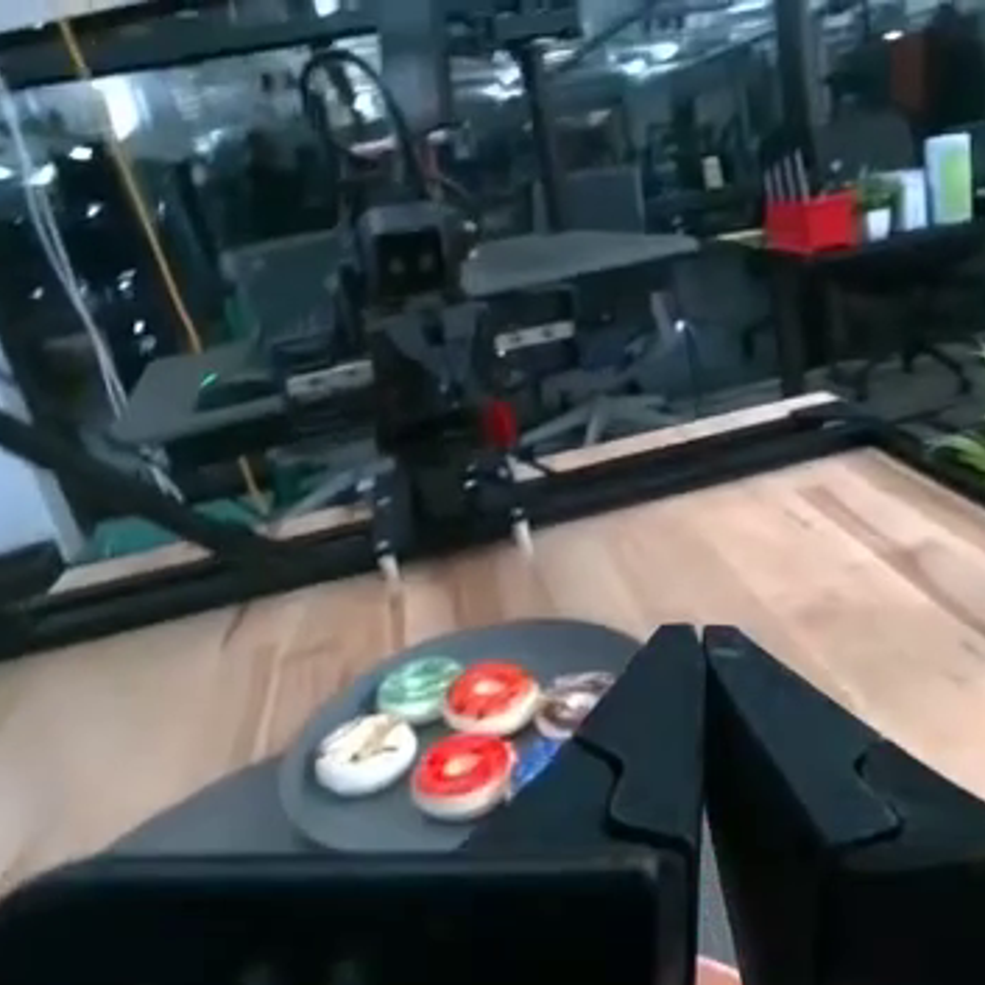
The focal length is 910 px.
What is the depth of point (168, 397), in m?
1.148
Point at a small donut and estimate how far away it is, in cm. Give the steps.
Pixel: (366, 752)
Edges: (320, 778), (412, 731)
Size in the image = √((412 - 320)² + (778 - 731)²) = 103 px
Actual size ≈ 4.8 cm
Depth = focal length × actual size / size in the image = 910 × 4.8 / 103 = 42.4 cm
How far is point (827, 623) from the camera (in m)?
0.531
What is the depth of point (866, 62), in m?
3.360
